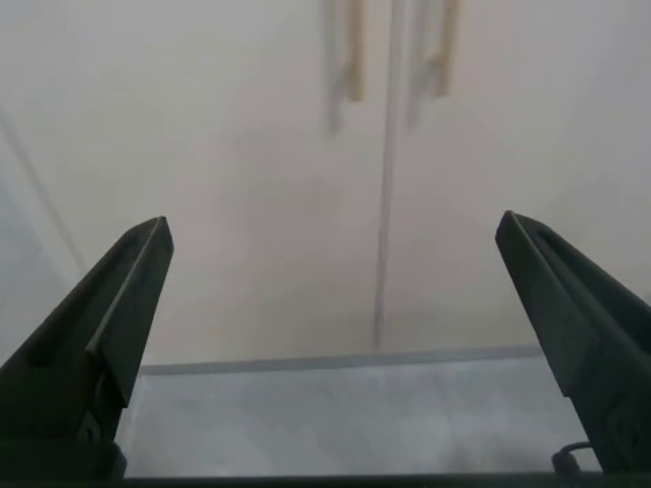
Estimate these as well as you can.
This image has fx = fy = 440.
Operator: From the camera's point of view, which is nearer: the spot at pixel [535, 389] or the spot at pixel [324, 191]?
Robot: spot at pixel [324, 191]
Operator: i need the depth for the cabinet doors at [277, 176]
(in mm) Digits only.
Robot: 507
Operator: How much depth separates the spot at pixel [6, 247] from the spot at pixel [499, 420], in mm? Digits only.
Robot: 290
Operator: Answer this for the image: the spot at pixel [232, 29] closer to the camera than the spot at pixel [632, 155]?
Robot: yes
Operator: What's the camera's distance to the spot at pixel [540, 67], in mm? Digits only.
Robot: 444
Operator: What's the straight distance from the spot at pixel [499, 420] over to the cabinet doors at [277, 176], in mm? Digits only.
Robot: 590
